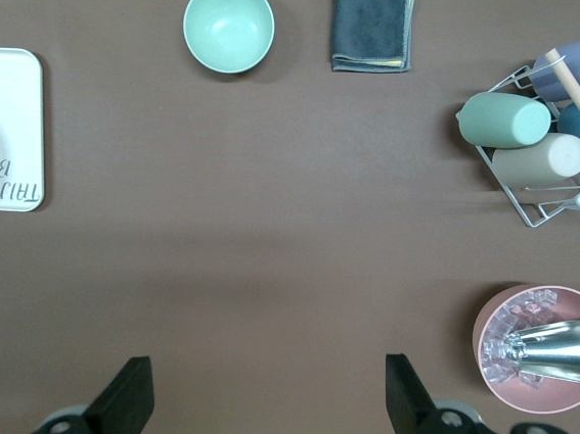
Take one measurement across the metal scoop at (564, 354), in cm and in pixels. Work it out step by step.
True span ≈ 8.4 cm
Opposite edges: (564, 322), (564, 379)
Apparent span = 379 - 322 = 57 px
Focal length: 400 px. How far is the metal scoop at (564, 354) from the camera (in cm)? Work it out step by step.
Distance from the camera = focal length * true span / apparent span = 400 * 8.4 / 57 = 58.9 cm
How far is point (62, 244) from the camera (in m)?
0.676
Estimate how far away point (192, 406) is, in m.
0.697
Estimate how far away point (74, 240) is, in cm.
67.5
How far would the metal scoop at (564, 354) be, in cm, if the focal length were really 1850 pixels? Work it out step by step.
Distance from the camera = focal length * true span / apparent span = 1850 * 8.4 / 57 = 272.6 cm
